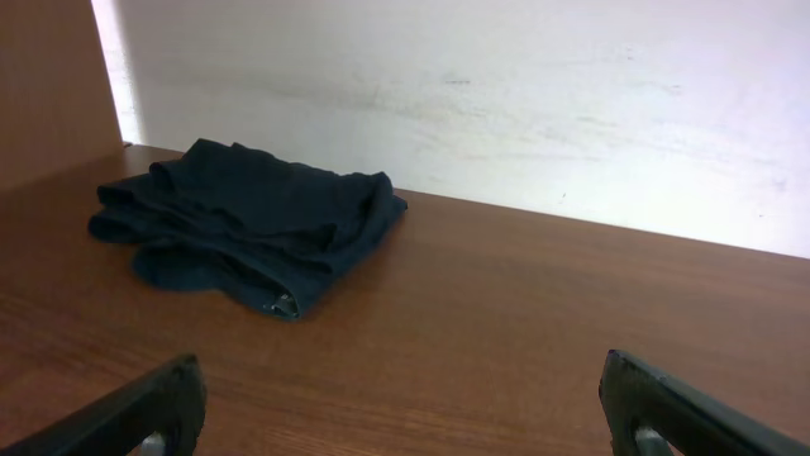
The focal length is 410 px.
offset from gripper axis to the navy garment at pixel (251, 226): Left: 152mm / down: 103mm.
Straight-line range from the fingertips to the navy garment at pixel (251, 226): 344mm.
